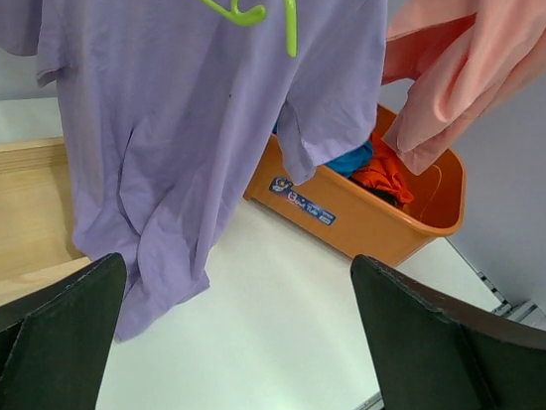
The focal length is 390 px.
Distance of the purple t-shirt at <173, 92> from the gripper fingertips? (Unit: metres)
About 0.369 meters
